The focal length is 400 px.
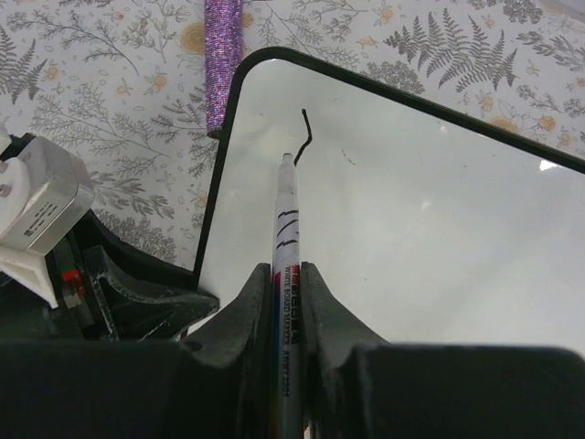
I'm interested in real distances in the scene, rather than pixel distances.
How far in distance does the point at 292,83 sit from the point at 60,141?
32.7 centimetres

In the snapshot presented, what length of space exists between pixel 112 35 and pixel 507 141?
0.426 meters

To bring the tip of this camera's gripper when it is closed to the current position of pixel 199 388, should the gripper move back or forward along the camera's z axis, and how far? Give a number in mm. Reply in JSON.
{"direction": "back", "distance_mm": 117}

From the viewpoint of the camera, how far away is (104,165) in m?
0.415

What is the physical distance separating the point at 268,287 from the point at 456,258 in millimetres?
162

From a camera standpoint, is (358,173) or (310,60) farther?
(358,173)

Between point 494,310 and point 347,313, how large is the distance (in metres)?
0.200

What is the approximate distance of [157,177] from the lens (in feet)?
1.367

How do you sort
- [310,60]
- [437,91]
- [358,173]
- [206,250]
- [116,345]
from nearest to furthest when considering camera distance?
1. [116,345]
2. [310,60]
3. [358,173]
4. [206,250]
5. [437,91]

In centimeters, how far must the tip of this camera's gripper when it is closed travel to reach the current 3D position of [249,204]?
10.9

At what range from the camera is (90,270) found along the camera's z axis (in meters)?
0.209

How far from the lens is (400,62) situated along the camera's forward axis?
455 millimetres

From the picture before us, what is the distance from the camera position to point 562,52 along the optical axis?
470 millimetres

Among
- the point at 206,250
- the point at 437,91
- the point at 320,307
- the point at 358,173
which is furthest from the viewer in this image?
the point at 437,91

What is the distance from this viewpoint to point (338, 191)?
0.231m

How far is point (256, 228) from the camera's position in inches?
10.25

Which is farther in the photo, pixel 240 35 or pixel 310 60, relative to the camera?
pixel 240 35

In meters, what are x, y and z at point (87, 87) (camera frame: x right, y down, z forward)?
(-0.224, -0.144, 0.427)

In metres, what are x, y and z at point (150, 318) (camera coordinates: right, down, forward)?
(-0.095, 0.066, 0.261)

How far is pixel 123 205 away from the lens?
1.346 feet

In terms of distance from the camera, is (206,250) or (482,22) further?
(482,22)

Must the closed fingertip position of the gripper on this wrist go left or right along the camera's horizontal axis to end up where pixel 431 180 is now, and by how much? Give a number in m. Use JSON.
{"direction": "right", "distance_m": 0.077}

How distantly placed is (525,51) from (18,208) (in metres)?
0.531

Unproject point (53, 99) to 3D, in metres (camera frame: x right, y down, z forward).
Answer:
(-0.259, -0.130, 0.423)

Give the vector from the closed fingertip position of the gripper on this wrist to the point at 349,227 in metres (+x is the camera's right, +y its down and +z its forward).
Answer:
(0.037, -0.015, 0.094)

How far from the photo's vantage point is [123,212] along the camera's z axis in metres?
0.409

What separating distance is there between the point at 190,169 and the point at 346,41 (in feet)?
0.756
